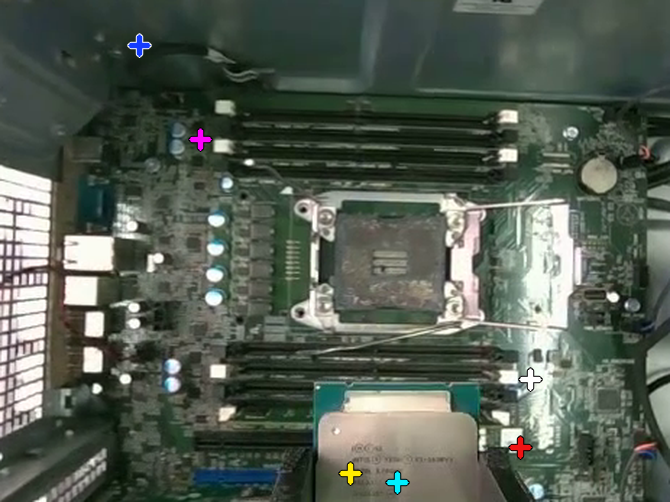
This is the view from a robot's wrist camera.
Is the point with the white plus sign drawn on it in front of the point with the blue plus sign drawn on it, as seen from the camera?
nope
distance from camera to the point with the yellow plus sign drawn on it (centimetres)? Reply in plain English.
Along the camera's viewing axis, the point with the yellow plus sign drawn on it is 15.2 cm out.
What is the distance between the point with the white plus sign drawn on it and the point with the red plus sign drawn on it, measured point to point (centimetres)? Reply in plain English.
From the point with the white plus sign drawn on it to the point with the red plus sign drawn on it it is 3.7 cm.
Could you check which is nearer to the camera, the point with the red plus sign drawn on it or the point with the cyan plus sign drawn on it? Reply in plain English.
For the point with the red plus sign drawn on it versus the point with the cyan plus sign drawn on it, closer to the camera is the point with the cyan plus sign drawn on it.
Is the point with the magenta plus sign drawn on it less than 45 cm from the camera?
yep
